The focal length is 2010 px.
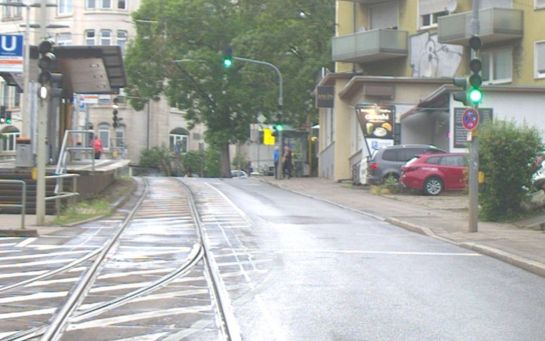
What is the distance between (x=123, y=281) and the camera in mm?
22529

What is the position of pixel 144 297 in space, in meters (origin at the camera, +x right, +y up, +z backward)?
(-1.28, -1.27, -20.16)

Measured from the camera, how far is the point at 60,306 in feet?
62.1

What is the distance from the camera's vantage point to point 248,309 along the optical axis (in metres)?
19.3

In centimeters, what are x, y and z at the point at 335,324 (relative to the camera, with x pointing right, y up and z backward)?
(55, -133, -1763)

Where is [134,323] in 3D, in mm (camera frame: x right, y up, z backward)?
(-1177, -1294, -17128)

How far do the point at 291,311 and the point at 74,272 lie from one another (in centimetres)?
554

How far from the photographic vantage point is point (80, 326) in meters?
17.0

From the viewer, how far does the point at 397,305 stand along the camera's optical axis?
2017 centimetres

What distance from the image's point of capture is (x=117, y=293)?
818 inches

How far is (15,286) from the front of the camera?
831 inches

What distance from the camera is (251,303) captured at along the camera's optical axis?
1943 centimetres

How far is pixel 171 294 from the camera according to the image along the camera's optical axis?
20734 mm
